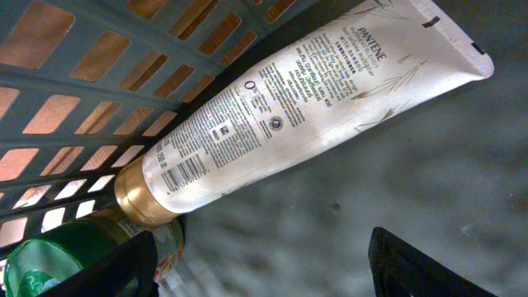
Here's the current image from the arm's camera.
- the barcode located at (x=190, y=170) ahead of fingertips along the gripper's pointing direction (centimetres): 6.1
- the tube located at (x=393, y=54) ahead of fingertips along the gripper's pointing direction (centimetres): 5.9
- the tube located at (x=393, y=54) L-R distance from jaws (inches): 2.4 to the right
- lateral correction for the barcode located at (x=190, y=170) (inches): 1.6 to the left
